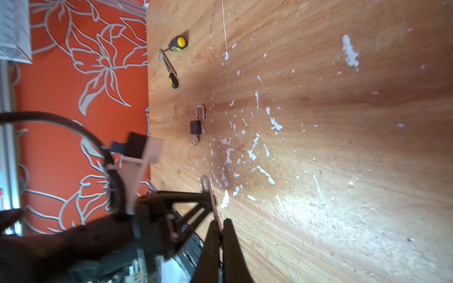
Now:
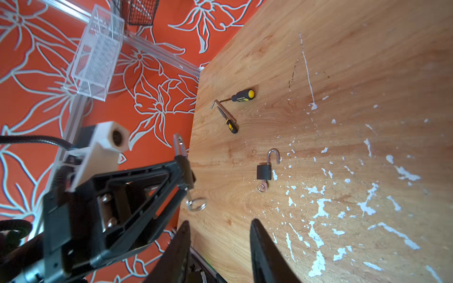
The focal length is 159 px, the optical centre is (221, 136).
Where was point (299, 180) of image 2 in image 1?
[216, 133]
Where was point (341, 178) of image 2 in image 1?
[240, 130]
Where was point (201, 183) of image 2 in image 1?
[160, 139]
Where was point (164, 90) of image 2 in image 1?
[105, 40]
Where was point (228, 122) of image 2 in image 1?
[170, 76]
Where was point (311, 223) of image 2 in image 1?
[223, 169]
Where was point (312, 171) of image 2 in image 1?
[224, 124]
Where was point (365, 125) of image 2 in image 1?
[257, 77]
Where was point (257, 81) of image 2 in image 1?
[189, 24]
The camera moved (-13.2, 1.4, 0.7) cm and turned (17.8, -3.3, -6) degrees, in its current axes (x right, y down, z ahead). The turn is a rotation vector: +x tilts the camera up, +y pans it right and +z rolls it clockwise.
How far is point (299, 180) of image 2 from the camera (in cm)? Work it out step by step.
Match in image 1: (216, 133)
Lens distortion: small
With the camera's turn undone = (216, 133) rotated by (-17.8, 3.3, 6) degrees = (223, 184)
Shift in x = 223 − 299 = -76 px
Pixels from centre = 223 − 221 = 2 px
Depth = (focal length × move right − pixels from centre × move ahead) ÷ shift = (159 × (-13.2) − 2 × 0.7) ÷ (-76) = (-2098.8 − 1.4) ÷ (-76) = -2100.2 ÷ (-76) = 27.6 cm
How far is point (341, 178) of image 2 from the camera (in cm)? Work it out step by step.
Match in image 1: (240, 130)
Lens distortion: small
With the camera's turn undone = (240, 130) rotated by (-17.8, 3.3, 6) degrees = (248, 183)
Shift in x = 248 − 341 = -93 px
Pixels from centre = 248 − 221 = 27 px
Depth = (focal length × move right − pixels from centre × move ahead) ÷ shift = (159 × (-13.2) − 27 × 0.7) ÷ (-93) = (-2098.8 − 18.9) ÷ (-93) = -2117.7 ÷ (-93) = 22.8 cm
